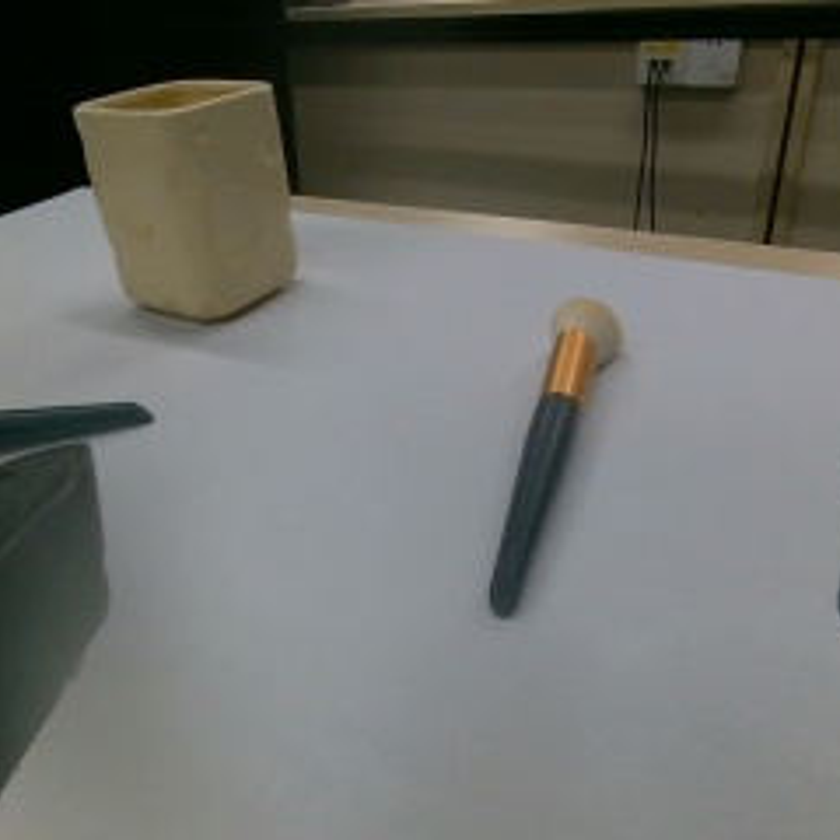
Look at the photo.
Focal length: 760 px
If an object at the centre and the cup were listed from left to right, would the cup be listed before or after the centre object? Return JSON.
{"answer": "before"}
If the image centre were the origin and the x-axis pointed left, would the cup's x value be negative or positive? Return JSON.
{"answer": "positive"}
